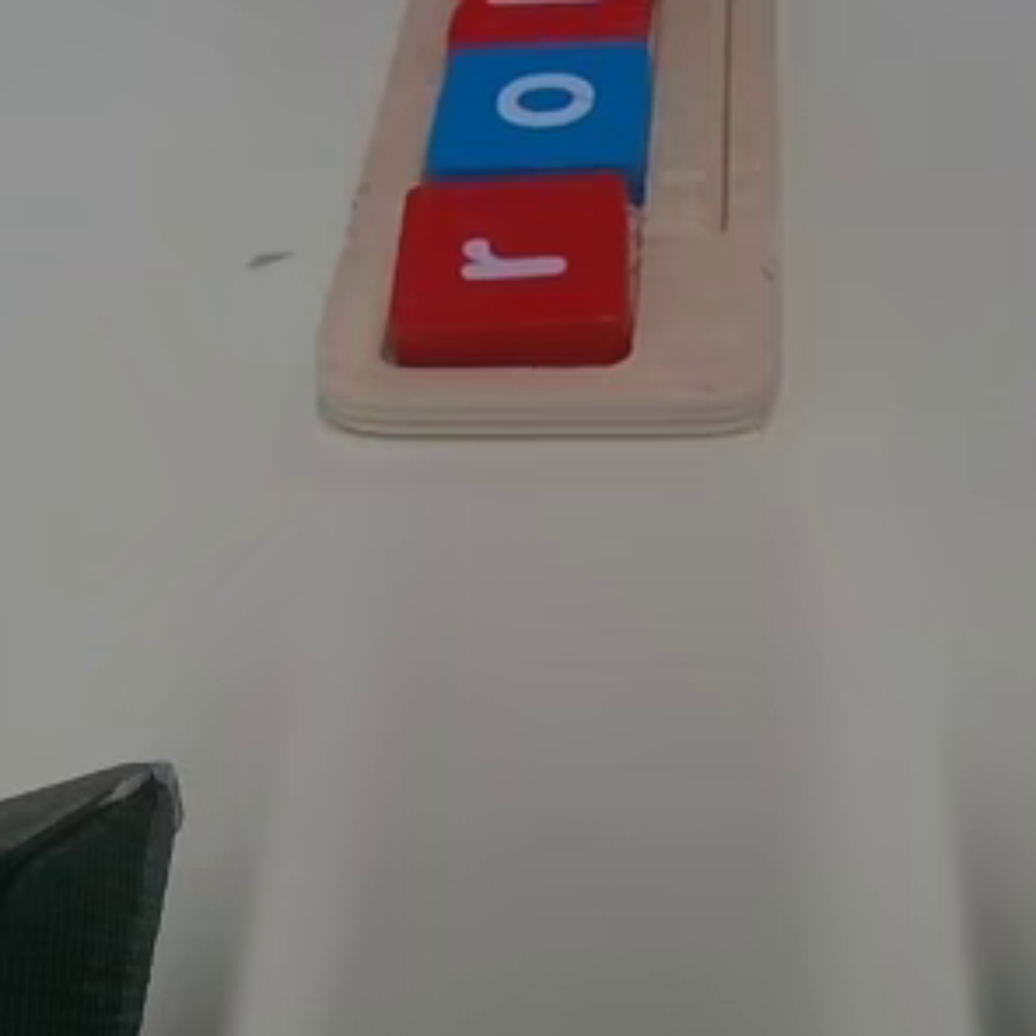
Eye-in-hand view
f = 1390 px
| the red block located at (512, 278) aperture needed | 1.2 in |
